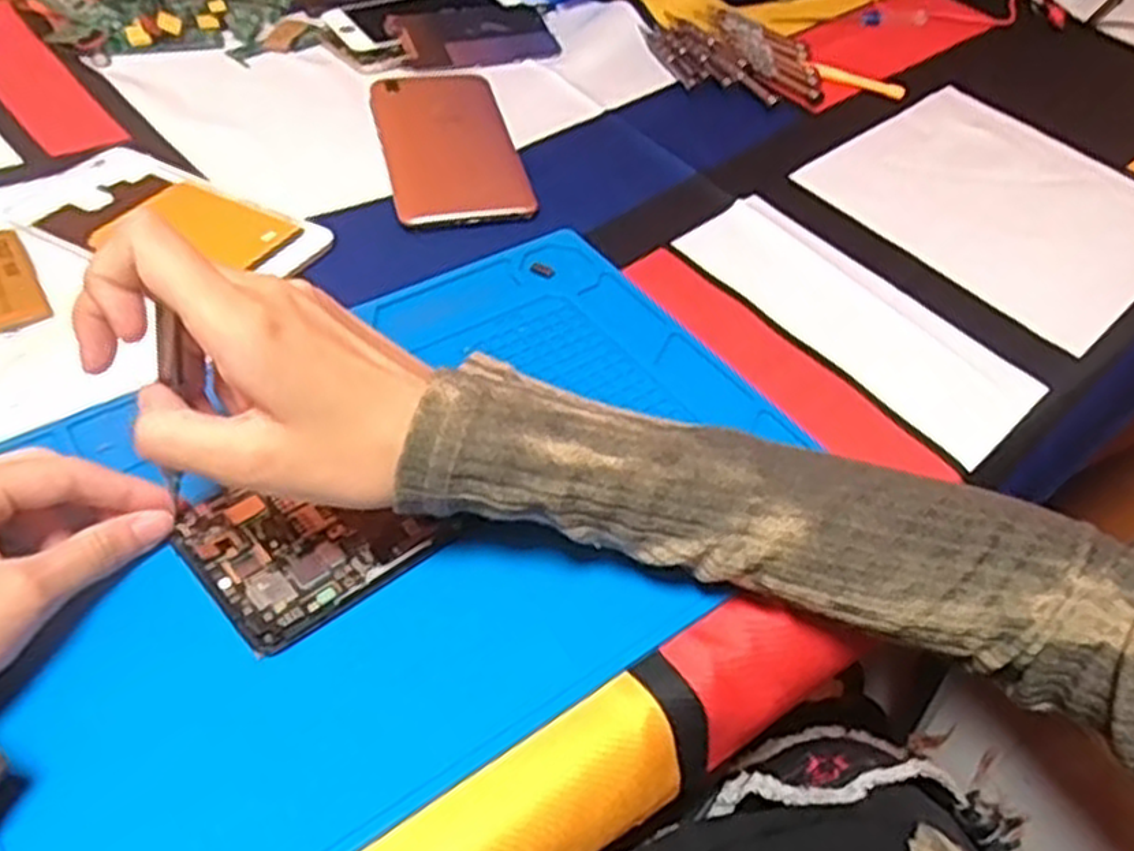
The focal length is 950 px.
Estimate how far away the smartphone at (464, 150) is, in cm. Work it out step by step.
Opposite edges: (434, 73), (470, 225)
Physical size parallel to the image plane ≈ 9.2 cm
Apparent size = √((470 − 434)² + (225 − 73)²) = 156 px
Distance from the camera = focal length × physical size ÷ apparent size = 950 × 9.2 ÷ 156 = 56.0 cm
